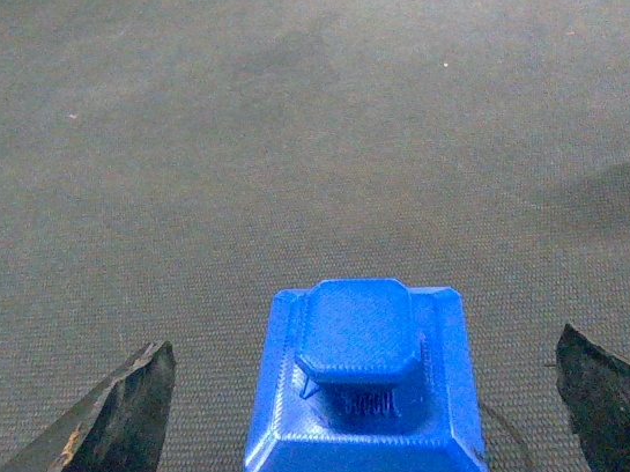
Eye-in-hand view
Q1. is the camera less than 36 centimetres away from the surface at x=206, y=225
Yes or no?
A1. Yes.

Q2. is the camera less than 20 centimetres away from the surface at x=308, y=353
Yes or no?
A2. Yes.

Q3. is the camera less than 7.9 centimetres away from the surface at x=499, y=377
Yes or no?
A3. No.

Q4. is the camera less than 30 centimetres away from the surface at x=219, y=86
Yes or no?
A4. No.

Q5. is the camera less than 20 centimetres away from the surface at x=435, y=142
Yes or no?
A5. No.

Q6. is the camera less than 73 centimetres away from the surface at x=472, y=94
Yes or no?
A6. Yes.

